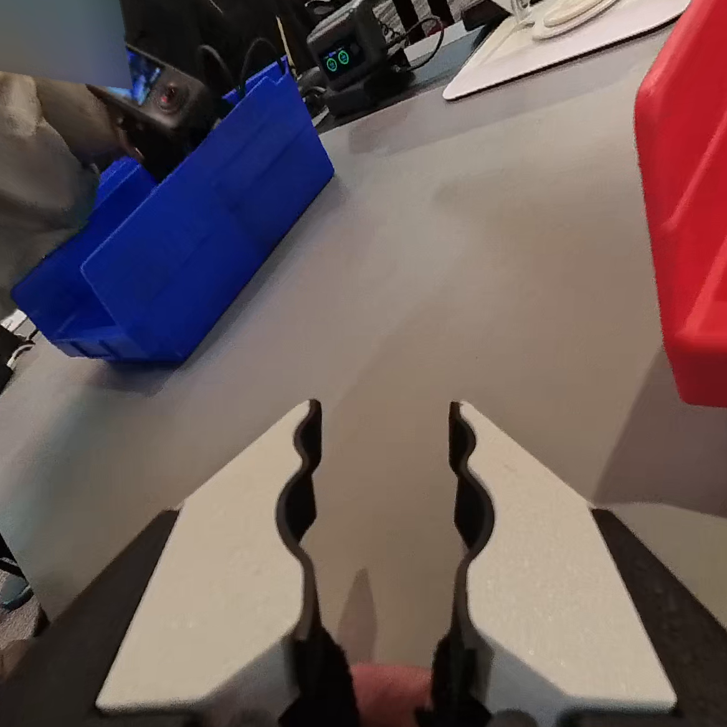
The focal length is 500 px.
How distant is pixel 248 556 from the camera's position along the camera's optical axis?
0.262ft

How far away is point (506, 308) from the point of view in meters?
0.258

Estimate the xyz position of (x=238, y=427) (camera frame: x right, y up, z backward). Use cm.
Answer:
(-7.9, -4.5, -32.3)

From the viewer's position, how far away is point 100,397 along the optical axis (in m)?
0.508

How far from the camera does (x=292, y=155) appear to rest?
0.527 meters

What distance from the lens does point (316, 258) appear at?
44.2cm

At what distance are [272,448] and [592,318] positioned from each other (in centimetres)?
16.6

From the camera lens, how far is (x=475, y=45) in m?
0.605

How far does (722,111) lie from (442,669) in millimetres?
167

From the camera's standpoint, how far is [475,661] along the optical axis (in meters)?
0.064

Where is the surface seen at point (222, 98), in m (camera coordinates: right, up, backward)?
(-0.140, 0.257, -0.580)

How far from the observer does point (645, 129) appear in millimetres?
108

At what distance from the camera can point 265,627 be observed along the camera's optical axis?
6.6 cm

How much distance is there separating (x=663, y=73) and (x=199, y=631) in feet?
0.432

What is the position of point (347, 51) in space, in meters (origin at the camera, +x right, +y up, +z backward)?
(-0.015, 0.342, -0.654)

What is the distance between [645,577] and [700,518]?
8.6 cm

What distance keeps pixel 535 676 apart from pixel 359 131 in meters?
0.643
